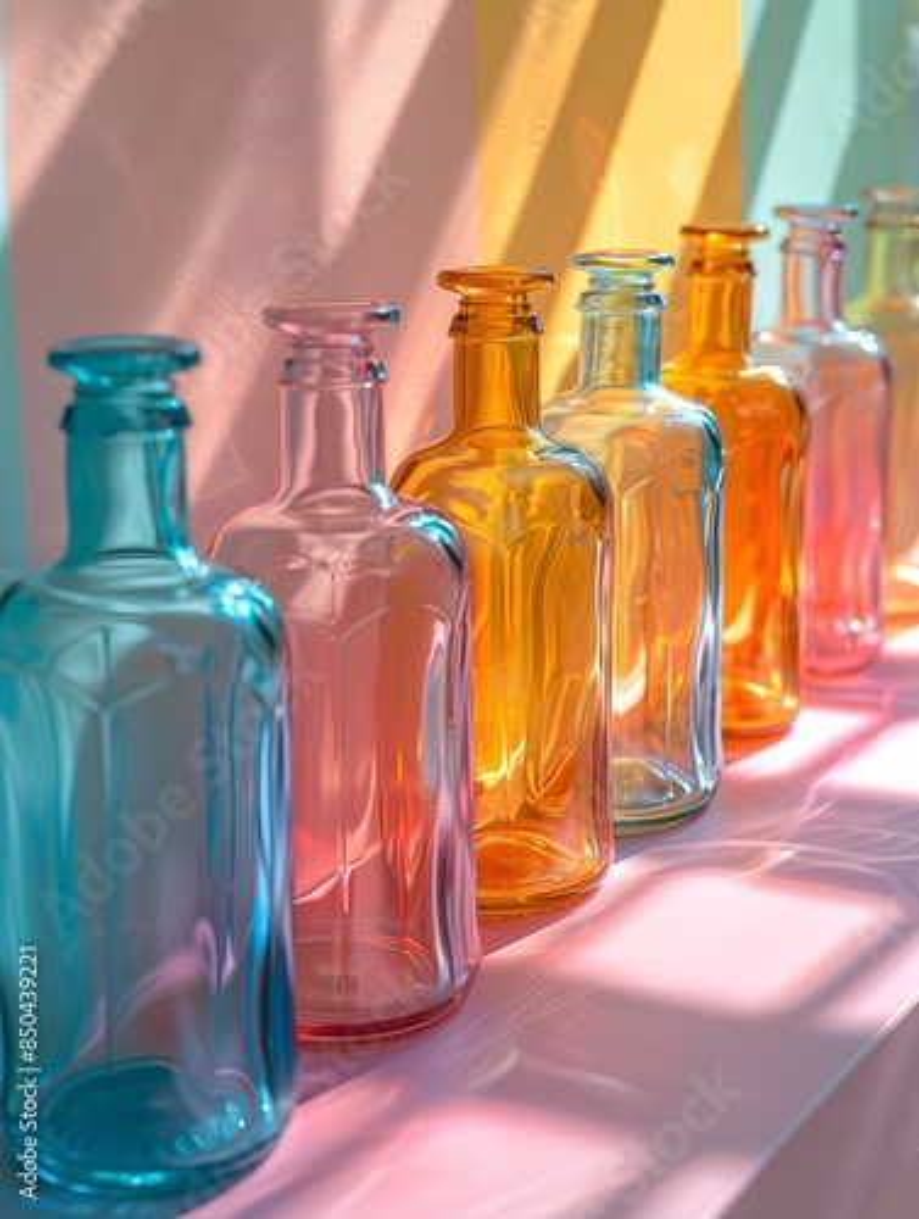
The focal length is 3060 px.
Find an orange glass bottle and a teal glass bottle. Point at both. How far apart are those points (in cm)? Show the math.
Orange glass bottle: at (525, 603), depth: about 92.9 cm
Teal glass bottle: at (652, 544), depth: about 101.0 cm
Difference across the image: about 4.8 cm
Depth difference = 101.0 - 92.9 = 8.1 cm
Straight-line distance = sqrt(difference across the image^2 + depth difference^2) = sqrt(4.8^2 + 8.1^2) = 9.4 cm
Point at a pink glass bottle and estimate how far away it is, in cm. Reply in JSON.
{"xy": [369, 698], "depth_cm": 84.8}
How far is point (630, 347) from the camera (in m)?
0.992
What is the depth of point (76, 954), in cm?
77.5
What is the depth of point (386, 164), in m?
0.975
